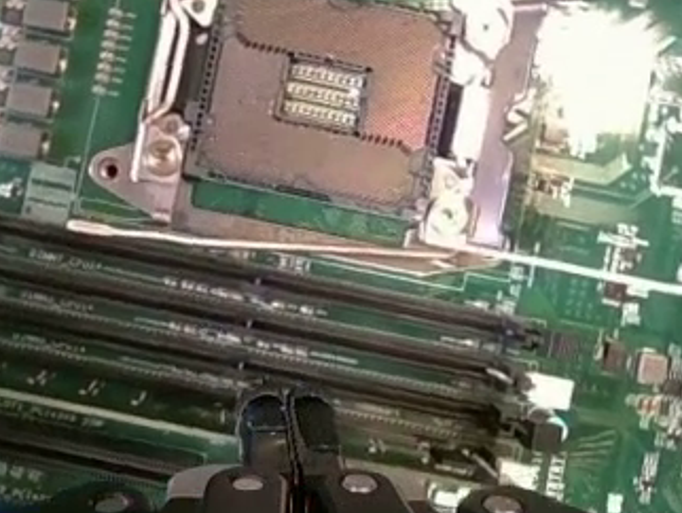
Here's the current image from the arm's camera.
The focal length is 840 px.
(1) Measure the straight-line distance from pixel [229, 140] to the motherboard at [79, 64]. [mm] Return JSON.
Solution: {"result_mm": 41}
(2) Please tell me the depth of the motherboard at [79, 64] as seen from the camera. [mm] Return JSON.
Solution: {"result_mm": 194}
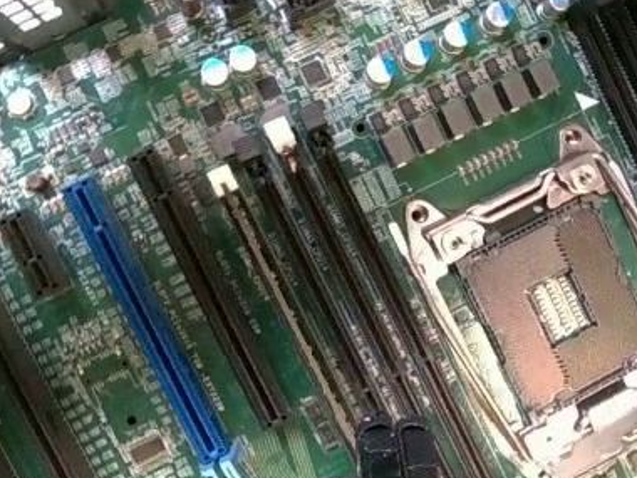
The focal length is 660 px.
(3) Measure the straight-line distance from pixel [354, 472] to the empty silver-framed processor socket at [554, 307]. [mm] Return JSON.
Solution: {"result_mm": 82}
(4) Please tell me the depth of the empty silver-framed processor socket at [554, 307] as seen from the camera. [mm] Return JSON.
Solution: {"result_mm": 209}
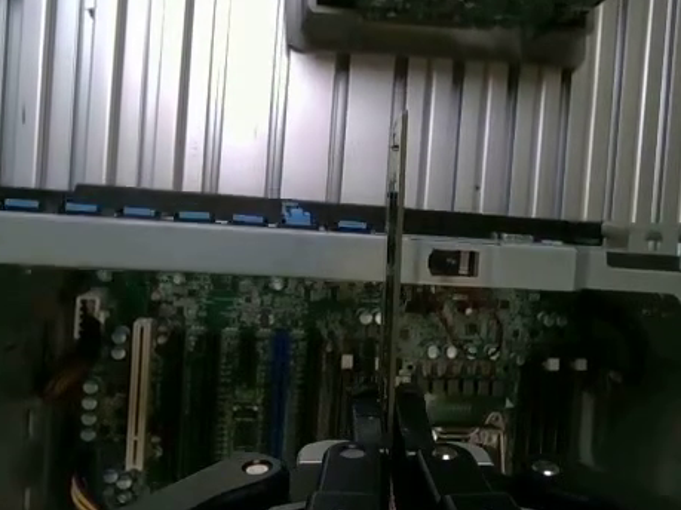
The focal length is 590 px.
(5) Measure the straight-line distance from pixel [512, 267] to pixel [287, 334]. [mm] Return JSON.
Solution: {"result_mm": 173}
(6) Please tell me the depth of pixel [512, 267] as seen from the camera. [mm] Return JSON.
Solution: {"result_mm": 223}
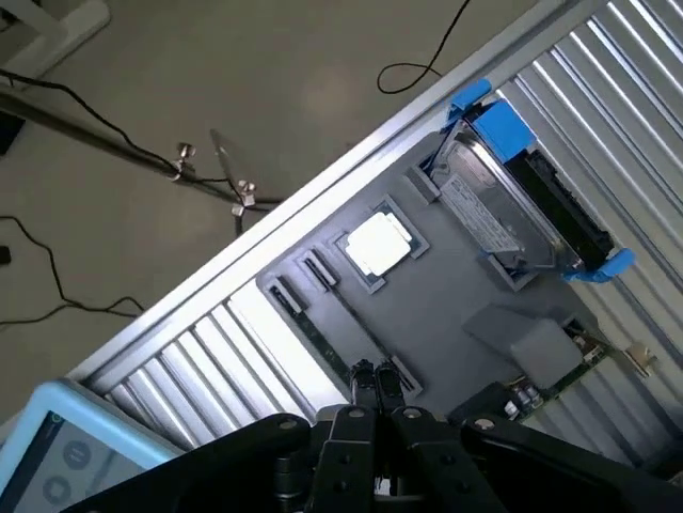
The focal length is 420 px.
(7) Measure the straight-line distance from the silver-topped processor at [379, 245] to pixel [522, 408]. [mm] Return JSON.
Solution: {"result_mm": 158}
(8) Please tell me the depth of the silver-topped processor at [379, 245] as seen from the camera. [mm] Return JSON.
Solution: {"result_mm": 344}
